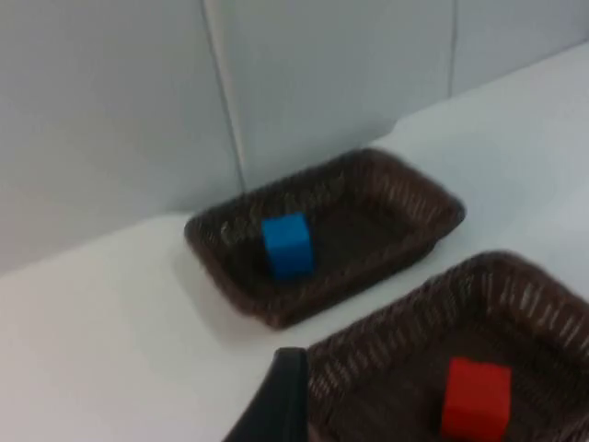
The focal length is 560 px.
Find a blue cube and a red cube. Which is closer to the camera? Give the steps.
Blue cube: pixel (287, 245), depth: about 61.9 cm
Red cube: pixel (478, 399), depth: about 46.4 cm
Comparison: 46.4 < 61.9
Closer: red cube
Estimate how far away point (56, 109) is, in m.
0.642
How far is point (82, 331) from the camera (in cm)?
64.0
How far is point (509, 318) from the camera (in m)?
0.585
